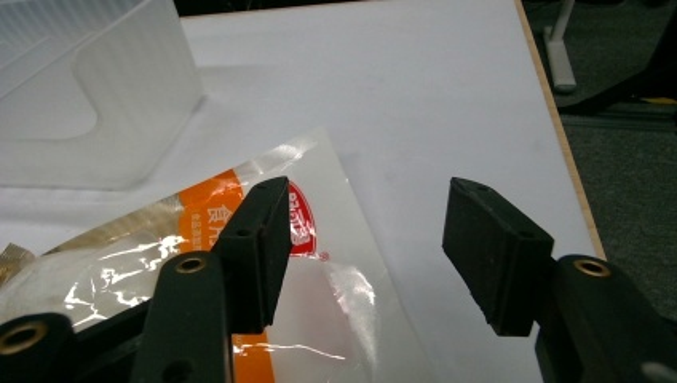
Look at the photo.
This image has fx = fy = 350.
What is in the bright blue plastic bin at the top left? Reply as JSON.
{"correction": "The plastic bin at the top left is translucent white, not bright blue."}
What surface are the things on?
They are on a white tabletop with a light wood-coloured edge.
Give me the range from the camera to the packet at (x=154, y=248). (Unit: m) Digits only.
0.181
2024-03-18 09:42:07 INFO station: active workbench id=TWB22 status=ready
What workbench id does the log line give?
The log line gives the workbench id as TWB22.
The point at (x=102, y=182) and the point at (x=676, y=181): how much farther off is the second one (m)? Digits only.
0.691
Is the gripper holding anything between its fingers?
No, nothing is gripped.
